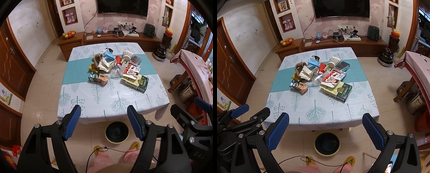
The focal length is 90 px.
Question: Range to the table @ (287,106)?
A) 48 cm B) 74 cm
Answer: A

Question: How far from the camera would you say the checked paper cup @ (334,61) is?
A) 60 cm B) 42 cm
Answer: A

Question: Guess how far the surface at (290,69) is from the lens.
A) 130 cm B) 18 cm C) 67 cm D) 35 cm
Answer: C

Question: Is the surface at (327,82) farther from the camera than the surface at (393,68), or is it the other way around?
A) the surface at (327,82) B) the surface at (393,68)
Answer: B

